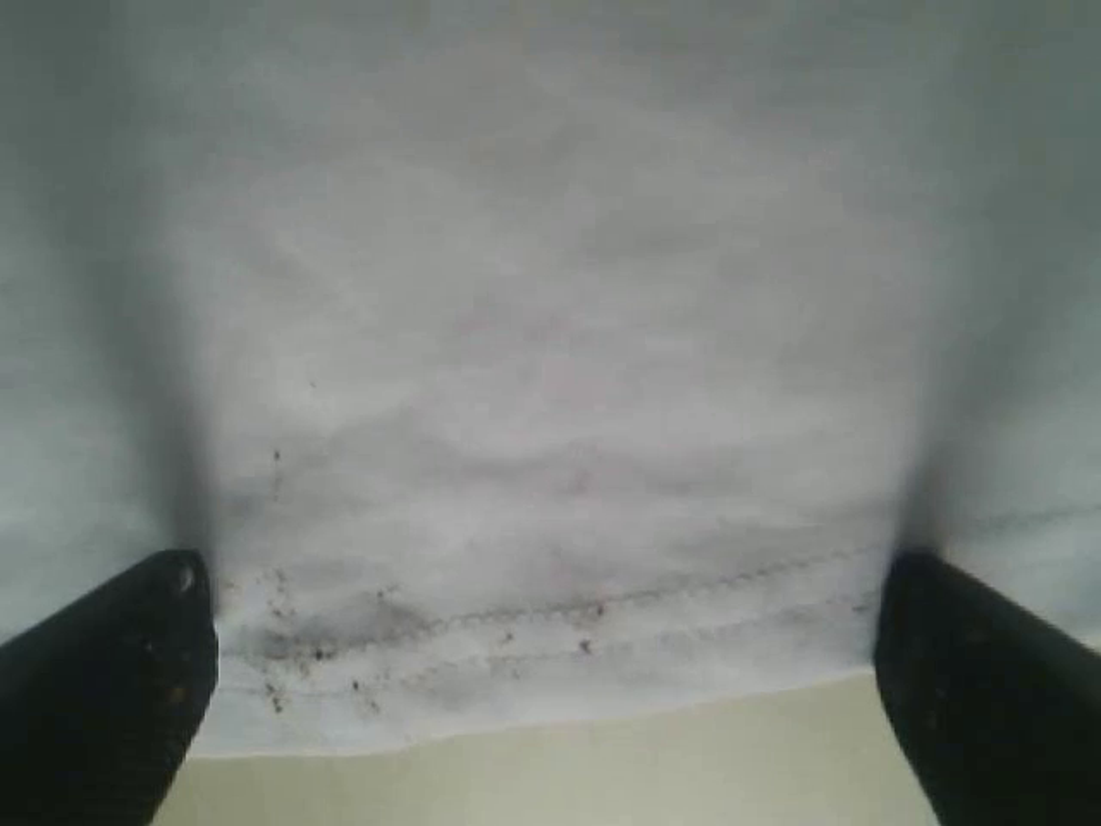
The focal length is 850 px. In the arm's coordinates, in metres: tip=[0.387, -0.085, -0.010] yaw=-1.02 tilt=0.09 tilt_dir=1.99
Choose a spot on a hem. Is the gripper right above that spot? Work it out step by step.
Hem: pixel (518, 639)
Going straight down, the gripper lands at: (546, 590)
Gap right in the picture ≈ -0.004 m
Gap up in the picture ≈ -0.008 m
Picture right, in the arm's axes = (cos(yaw), sin(yaw)) = (cos(-1.02), sin(-1.02)) = (0.523, -0.852)
Picture up, in the arm's axes = (-sin(yaw), cos(yaw)) = (0.852, 0.523)
Move = gap right × picture right + gap up × picture up = -0.004 × (0.523, -0.852) + (-0.008) × (0.852, 0.523) = (-0.009, -0.001) m
New position = tip + move = (0.387, -0.085) + (-0.009, -0.001) = (0.378, -0.086) m
Length of the move = √((-0.009)² + (-0.001)²) = 0.009 m
Lined up (within 0.02 m)? 0.009 < 0.02, so yes
